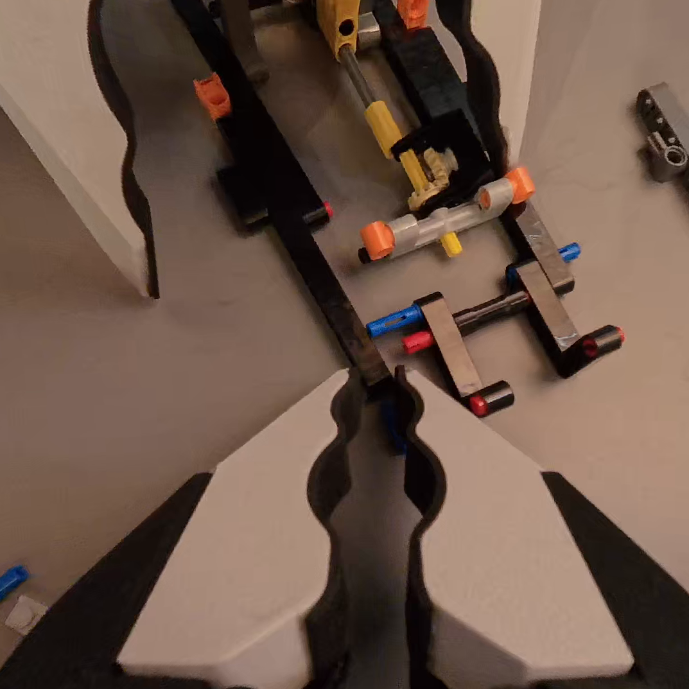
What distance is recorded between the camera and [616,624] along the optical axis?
61 millimetres

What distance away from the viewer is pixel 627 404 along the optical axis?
0.151 metres

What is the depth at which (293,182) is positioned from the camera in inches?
6.80

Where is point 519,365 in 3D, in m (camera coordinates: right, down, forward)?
(0.055, 0.009, 0.157)

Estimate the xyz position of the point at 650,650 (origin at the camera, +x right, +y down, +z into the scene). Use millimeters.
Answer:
(39, 39, 57)

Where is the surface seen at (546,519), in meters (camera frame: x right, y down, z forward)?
(0.033, 0.029, 0.079)

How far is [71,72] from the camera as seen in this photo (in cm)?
11.3

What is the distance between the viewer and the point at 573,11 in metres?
0.202

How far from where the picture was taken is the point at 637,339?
0.159 m

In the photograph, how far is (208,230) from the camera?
0.175 metres

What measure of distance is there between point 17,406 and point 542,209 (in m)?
0.173

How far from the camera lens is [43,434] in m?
0.153

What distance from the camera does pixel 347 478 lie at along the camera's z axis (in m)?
0.129
